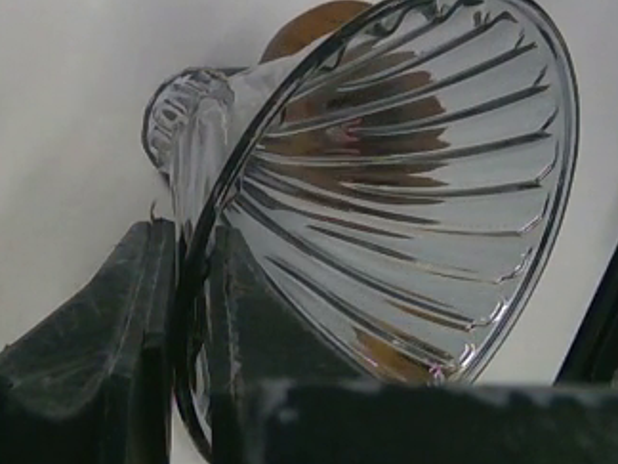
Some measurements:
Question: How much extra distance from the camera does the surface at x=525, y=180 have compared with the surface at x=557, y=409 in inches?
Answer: 6.1in

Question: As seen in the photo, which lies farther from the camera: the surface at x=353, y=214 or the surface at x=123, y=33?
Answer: The surface at x=123, y=33

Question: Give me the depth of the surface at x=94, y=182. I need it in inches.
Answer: 16.3in

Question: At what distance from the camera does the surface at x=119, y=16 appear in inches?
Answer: 16.5in

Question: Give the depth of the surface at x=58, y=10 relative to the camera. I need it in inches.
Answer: 15.8in

